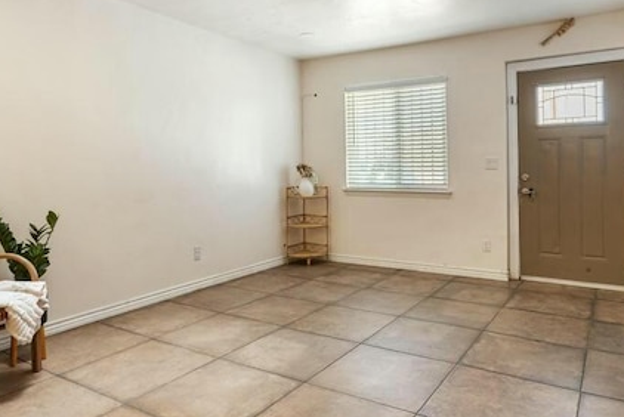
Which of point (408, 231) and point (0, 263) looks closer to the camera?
point (0, 263)

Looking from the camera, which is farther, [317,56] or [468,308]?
[317,56]

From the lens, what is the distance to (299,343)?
124 inches

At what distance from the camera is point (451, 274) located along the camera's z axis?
4.86 meters

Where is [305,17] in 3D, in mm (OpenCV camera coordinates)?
(-58, -1779, 3994)

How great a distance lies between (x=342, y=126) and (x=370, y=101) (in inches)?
18.6

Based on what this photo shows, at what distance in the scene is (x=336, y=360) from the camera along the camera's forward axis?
2.87m

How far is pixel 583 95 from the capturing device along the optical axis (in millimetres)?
4021

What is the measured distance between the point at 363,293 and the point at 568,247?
205 centimetres

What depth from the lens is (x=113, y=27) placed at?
363 centimetres

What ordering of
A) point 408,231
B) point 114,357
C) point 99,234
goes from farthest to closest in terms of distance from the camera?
point 408,231
point 99,234
point 114,357

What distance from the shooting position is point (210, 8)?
149 inches

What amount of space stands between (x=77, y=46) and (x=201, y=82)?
1211 millimetres

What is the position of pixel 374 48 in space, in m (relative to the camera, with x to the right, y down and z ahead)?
(0.75, -1.90, 5.08)

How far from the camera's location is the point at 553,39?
4077 mm

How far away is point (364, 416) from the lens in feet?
7.32

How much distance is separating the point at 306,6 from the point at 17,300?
2.95 m

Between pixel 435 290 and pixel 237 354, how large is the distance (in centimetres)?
212

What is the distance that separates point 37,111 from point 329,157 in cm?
324

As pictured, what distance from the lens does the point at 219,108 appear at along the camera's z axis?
15.2 feet

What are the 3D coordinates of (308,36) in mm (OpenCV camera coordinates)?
(-34, -1842, 4611)

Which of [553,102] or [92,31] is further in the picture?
[553,102]

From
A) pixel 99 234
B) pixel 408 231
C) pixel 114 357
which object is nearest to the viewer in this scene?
pixel 114 357
